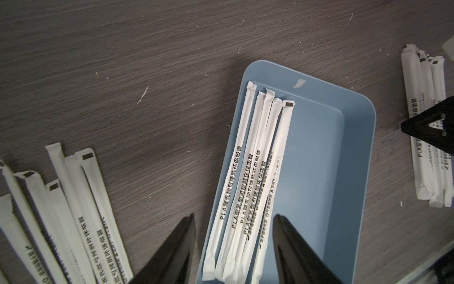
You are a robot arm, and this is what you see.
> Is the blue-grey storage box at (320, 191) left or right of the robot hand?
Easy: right.
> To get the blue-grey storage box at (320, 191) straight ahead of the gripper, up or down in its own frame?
You'd move down.
